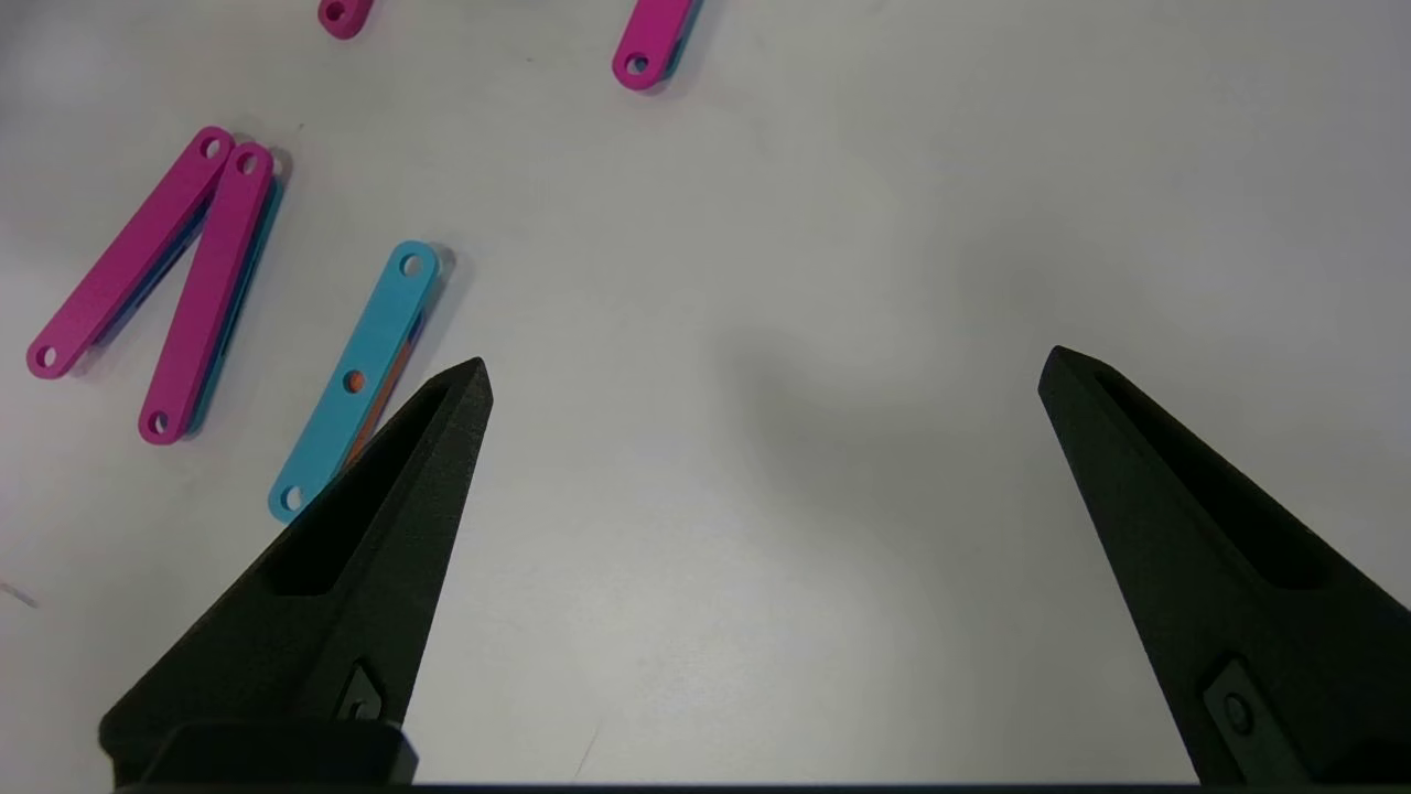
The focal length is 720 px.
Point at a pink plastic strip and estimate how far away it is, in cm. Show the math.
Pixel: (105, 290)
Opposite edges: (37, 376), (228, 134)
Size in pixels = sqrt((228 - 37)**2 + (376 - 134)**2) = 308 px
Physical size ~ 13.0 cm
Depth = focal length * physical size / size in pixels = 720 * 13.0 / 308 = 30.4 cm
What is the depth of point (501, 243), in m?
0.285
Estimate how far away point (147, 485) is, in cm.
29.7
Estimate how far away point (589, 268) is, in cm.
27.8
